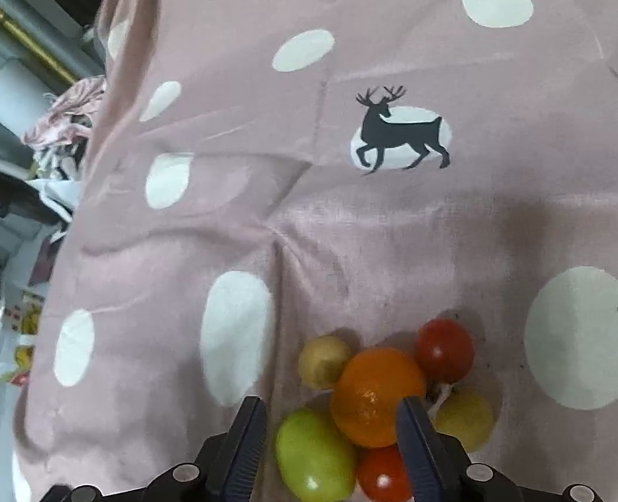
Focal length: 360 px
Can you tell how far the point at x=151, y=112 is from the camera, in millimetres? It's about 412 mm away.
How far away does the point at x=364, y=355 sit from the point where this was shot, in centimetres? Depth: 14 cm.
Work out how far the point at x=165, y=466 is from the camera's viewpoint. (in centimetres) About 18 cm from the camera.
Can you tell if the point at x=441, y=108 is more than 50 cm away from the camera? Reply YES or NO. NO.
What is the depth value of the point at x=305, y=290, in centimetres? It's 19 cm away.
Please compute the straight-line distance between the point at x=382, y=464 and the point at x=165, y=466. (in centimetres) Just about 14 cm.
